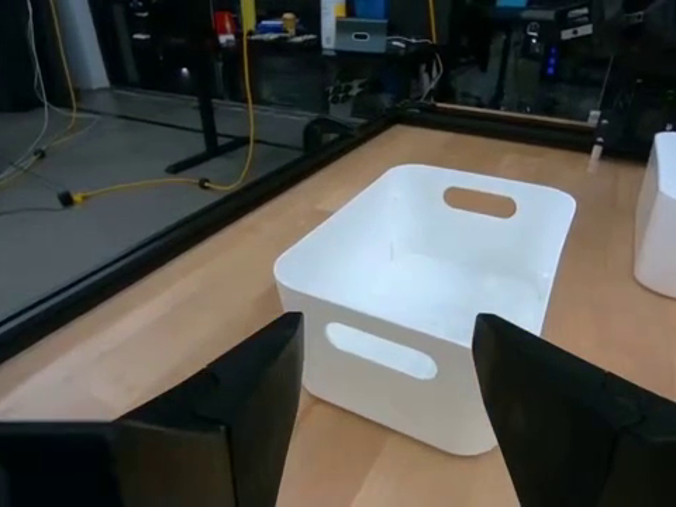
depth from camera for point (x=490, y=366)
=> Roughly 3.7 inches.
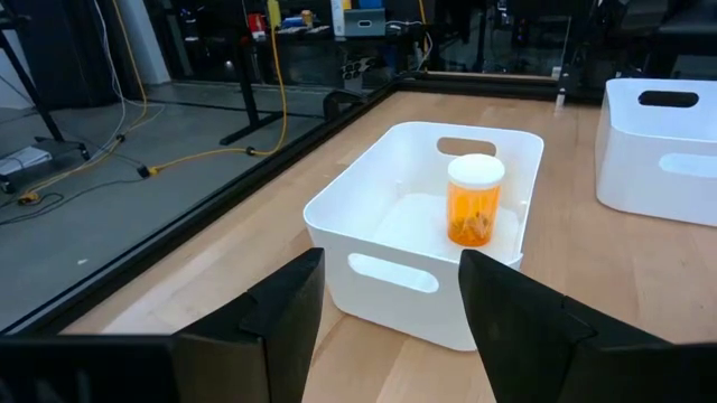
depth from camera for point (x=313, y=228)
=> Roughly 8.9 inches.
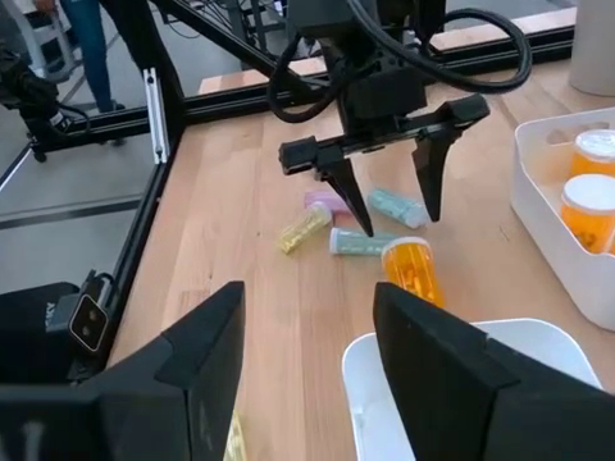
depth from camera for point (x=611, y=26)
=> Roughly 20.9 inches.
